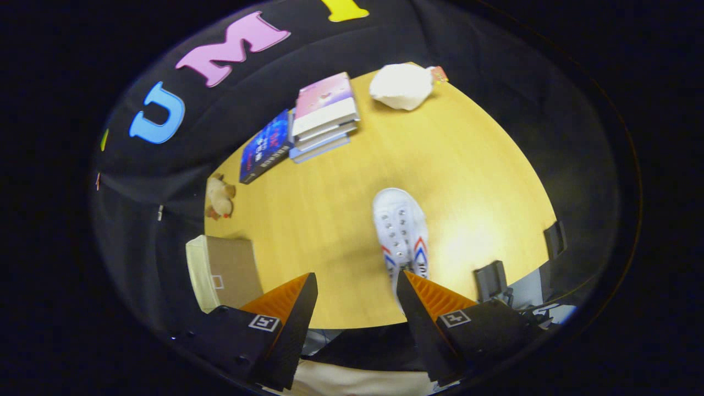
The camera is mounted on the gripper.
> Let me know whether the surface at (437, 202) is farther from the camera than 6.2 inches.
yep
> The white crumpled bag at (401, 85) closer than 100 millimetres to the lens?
nope
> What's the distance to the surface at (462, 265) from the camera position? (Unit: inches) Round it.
10
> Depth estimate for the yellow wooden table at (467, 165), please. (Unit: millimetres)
287
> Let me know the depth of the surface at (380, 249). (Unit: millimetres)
319
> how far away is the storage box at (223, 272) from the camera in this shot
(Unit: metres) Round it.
0.32
